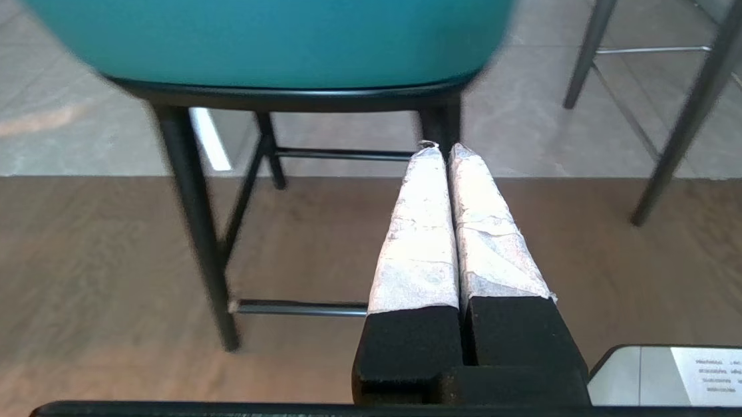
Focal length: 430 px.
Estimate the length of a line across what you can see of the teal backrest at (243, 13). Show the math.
Actual size ≈ 33.2 cm
Opposite edges: (36, 13), (509, 13)
Size in the image = 509 − 36 = 473 px
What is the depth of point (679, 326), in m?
0.79
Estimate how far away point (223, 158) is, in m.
1.02
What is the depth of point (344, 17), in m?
0.27
